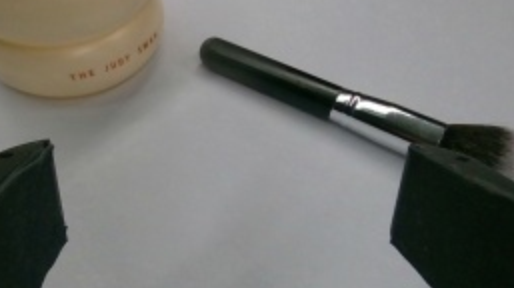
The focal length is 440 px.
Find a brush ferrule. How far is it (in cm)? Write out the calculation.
Pixel: (365, 113)
Opposite edges: (334, 102), (436, 143)
Size in the image = sqrt((436 - 334)**2 + (143 - 102)**2) = 110 px
True size ~ 5.0 cm
Distance = focal length * true size / size in the image = 440 * 5.0 / 110 = 20.0 cm
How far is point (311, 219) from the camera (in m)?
0.194
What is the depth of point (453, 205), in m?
0.085
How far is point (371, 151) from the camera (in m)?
0.215
